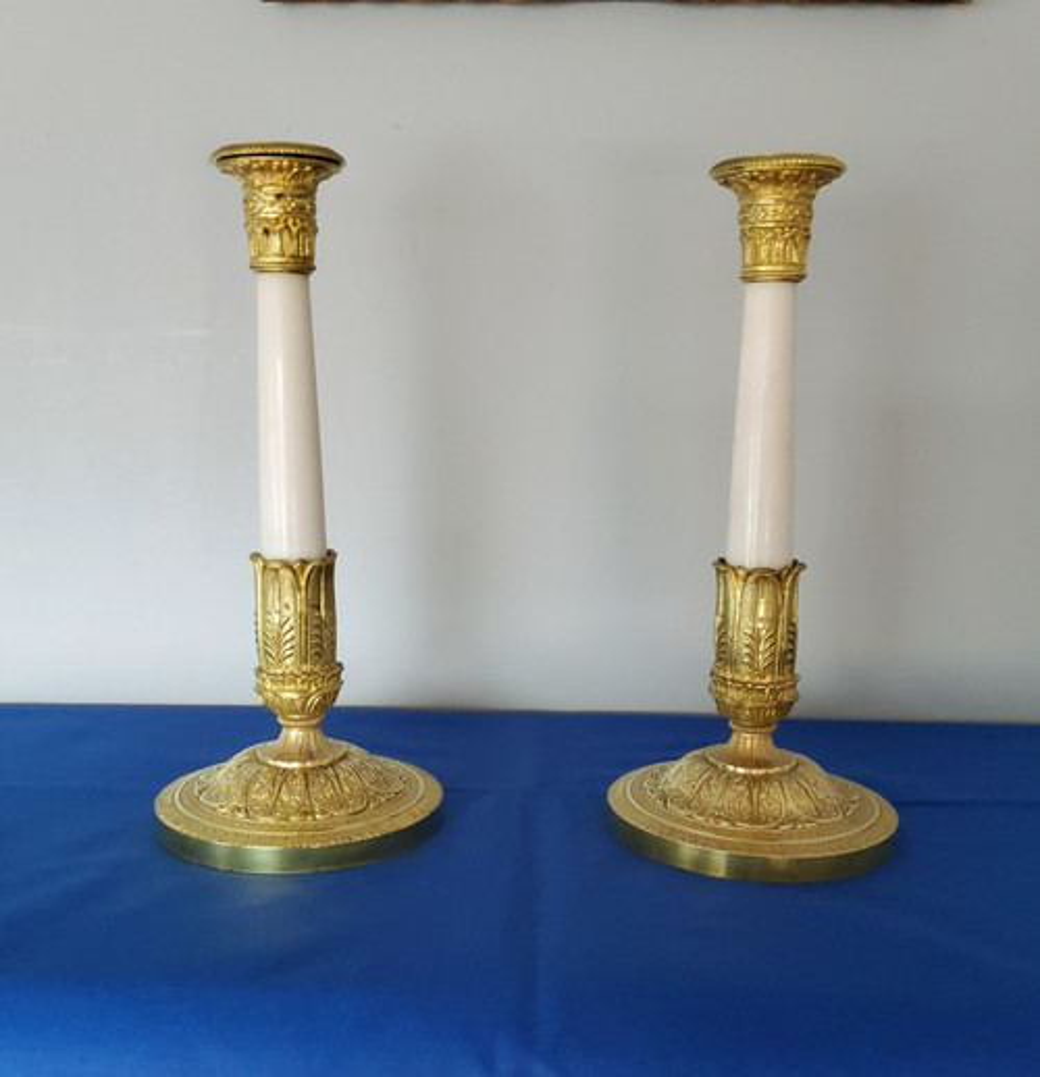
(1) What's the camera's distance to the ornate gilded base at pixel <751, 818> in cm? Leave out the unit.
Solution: 77.4
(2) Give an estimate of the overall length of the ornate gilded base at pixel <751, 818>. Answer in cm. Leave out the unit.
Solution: 12.6
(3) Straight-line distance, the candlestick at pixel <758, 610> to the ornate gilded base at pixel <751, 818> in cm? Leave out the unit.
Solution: 9.0
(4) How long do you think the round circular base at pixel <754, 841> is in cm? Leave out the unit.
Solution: 11.8
